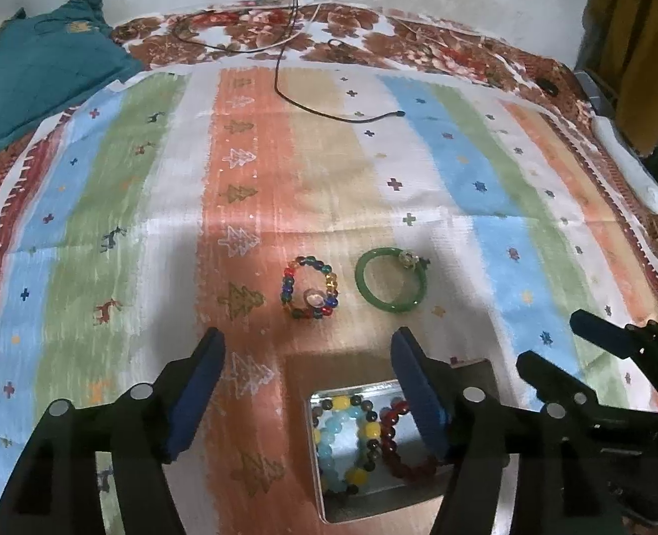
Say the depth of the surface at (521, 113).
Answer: 60.2 centimetres.
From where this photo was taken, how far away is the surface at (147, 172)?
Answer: 32.2 centimetres.
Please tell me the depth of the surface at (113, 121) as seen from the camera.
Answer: 36.8 centimetres.
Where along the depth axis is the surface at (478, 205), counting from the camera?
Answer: 37.3 centimetres.
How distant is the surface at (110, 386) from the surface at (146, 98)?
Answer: 47.0 centimetres.
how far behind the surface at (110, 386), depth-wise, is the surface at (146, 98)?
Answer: 20.6 centimetres.
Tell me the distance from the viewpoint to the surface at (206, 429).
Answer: 19.8 centimetres.
